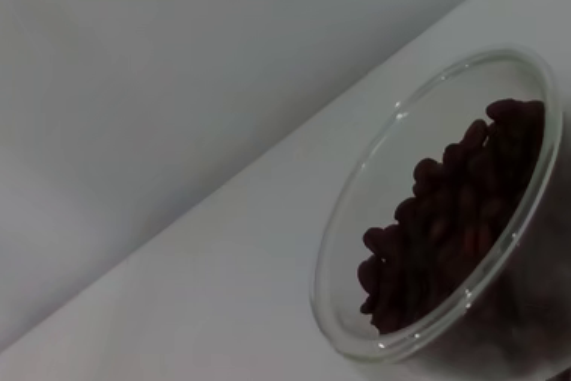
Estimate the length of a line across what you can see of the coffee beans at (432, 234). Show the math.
Actual span ≈ 6.7 cm
Endpoints: (370, 316), (532, 102)
Span in pixels = √((532 − 370)² + (316 − 102)²) = 268 px
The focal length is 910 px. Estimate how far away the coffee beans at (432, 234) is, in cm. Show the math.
Distance = focal length × actual span ÷ span in pixels = 910 × 6.7 ÷ 268 = 22.8 cm
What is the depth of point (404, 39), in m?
0.480
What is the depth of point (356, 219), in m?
0.244
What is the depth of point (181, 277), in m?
0.516
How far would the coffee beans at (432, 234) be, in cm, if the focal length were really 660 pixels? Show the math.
Distance = focal length × actual span ÷ span in pixels = 660 × 6.7 ÷ 268 = 16.5 cm
